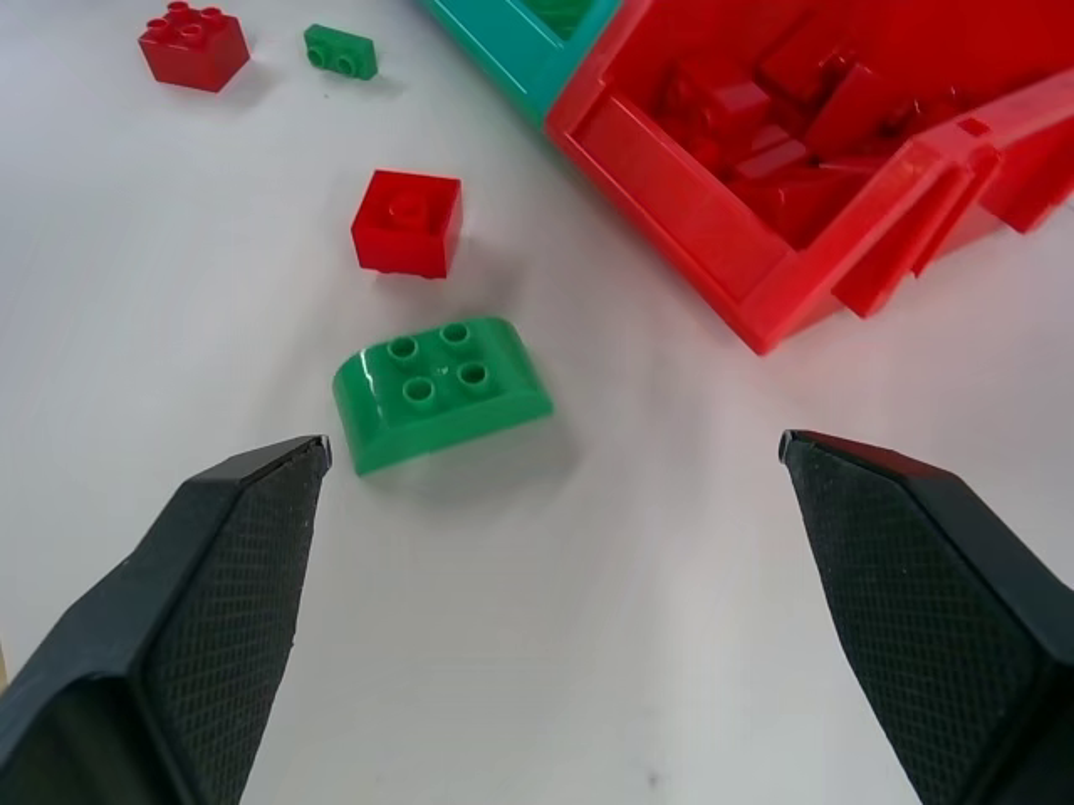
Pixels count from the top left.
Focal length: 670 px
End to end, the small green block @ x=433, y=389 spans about 2 inches.
